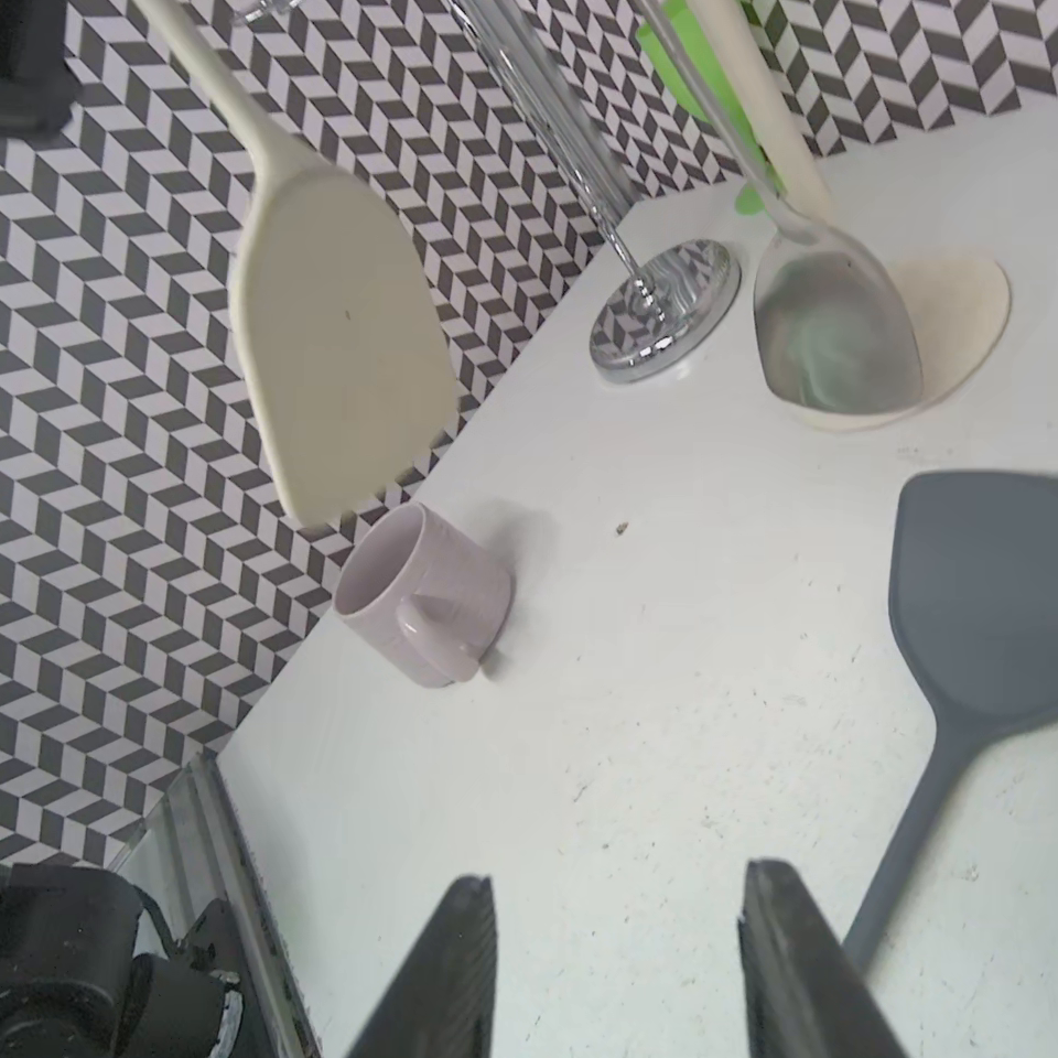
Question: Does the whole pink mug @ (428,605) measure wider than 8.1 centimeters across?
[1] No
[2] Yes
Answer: 2

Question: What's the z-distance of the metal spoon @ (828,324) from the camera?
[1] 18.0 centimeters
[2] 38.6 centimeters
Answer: 2

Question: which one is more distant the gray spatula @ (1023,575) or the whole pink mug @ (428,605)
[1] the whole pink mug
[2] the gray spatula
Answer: 1

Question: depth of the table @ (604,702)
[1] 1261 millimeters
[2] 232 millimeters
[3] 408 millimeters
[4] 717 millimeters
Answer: 3

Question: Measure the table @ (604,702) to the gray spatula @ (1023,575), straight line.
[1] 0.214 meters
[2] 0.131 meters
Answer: 1

